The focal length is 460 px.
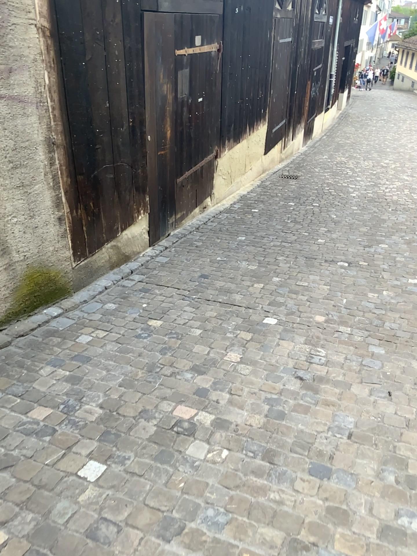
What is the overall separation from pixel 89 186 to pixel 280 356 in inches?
74.9

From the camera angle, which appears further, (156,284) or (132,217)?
(132,217)

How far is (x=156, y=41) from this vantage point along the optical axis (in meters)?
4.02

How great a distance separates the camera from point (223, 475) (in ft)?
6.30

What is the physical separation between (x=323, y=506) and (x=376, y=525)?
0.19m

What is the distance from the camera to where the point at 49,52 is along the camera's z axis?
9.41 ft

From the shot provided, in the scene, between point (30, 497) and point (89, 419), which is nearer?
point (30, 497)

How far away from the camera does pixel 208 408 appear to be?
2354 mm

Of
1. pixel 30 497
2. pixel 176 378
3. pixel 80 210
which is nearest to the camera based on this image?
pixel 30 497

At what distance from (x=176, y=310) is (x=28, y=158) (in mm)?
1443

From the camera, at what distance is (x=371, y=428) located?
7.31ft

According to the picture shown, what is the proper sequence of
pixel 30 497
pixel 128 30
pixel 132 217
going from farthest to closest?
pixel 132 217
pixel 128 30
pixel 30 497

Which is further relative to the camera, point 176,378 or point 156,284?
point 156,284

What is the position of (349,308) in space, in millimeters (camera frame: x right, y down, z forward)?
(1093, 281, 3566)

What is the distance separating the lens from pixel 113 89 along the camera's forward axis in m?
3.60

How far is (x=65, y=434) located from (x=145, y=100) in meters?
3.08

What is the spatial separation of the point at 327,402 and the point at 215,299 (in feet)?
4.69

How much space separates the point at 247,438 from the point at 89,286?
212cm

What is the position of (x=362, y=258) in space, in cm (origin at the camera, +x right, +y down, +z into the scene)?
(155, -14, 464)

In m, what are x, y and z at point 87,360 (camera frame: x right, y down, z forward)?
(-0.72, 0.53, 2.75)

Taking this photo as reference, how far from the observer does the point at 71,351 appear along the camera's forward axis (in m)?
2.84

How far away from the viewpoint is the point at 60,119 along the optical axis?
3062 millimetres

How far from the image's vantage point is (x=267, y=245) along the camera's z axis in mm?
4938
